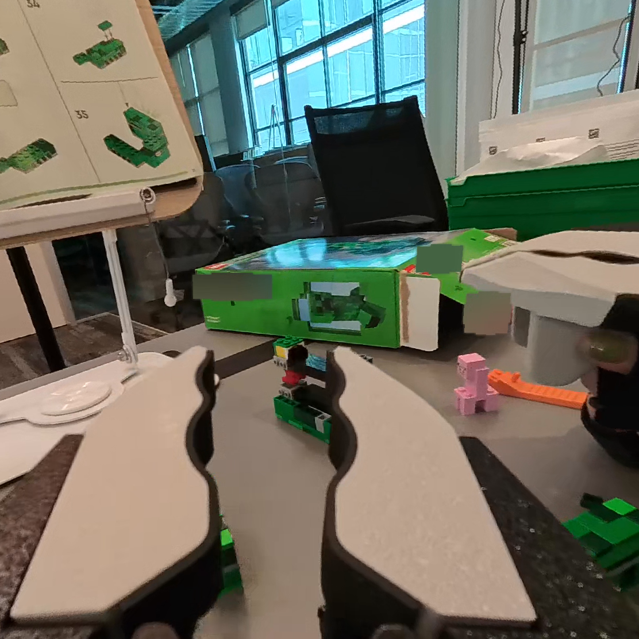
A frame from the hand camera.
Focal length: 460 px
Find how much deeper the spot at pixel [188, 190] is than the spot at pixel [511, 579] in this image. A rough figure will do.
0.37 meters
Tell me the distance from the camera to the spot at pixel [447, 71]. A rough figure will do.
4.34 meters
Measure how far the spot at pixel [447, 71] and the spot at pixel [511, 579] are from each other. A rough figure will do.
4.82 meters
